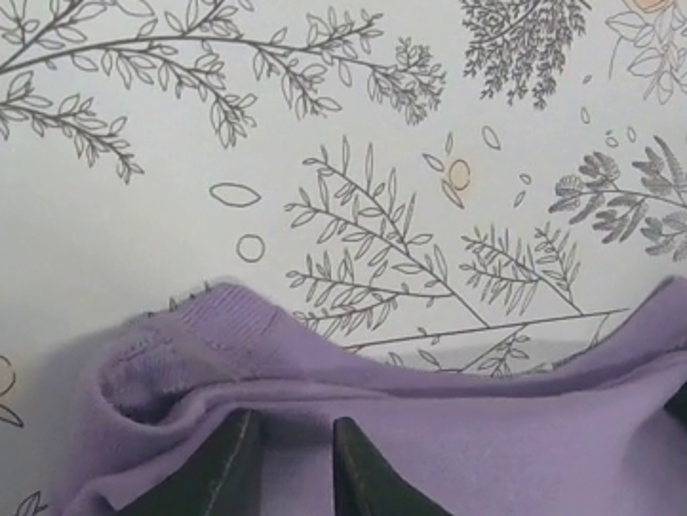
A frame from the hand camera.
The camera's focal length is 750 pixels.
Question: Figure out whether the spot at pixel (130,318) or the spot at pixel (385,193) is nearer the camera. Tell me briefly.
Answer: The spot at pixel (130,318) is nearer.

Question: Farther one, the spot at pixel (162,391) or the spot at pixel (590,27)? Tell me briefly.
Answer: That's the spot at pixel (590,27).

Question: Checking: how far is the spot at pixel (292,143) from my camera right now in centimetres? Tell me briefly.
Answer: The camera is 15.5 cm from the spot at pixel (292,143).

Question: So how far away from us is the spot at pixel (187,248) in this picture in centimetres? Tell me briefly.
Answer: Roughly 14.2 cm.

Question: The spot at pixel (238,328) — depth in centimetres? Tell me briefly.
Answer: Roughly 15.0 cm from the viewpoint.

